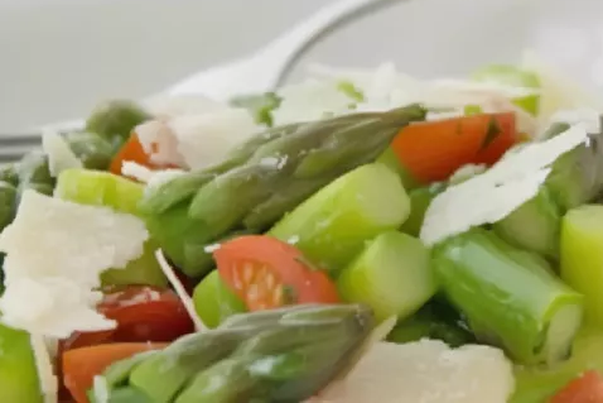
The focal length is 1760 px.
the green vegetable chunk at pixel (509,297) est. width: 1.5 centimeters
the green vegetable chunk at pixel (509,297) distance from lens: 27.1 centimeters
